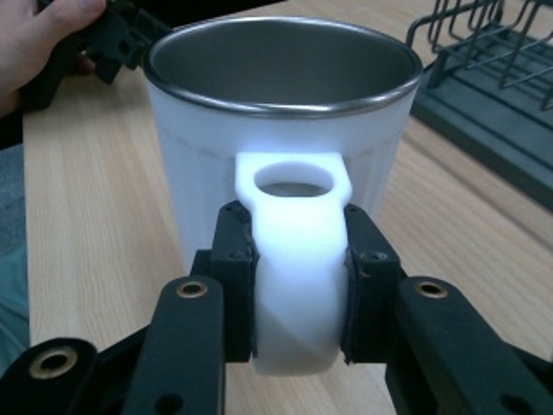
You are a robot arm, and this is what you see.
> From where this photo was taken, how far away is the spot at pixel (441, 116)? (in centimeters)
26.8
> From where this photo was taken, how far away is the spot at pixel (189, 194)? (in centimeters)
13.2
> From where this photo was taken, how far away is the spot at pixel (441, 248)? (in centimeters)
20.7
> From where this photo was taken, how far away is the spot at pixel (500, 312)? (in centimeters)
18.2
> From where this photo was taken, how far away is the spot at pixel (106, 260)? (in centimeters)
21.0
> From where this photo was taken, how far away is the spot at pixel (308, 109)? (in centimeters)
9.3
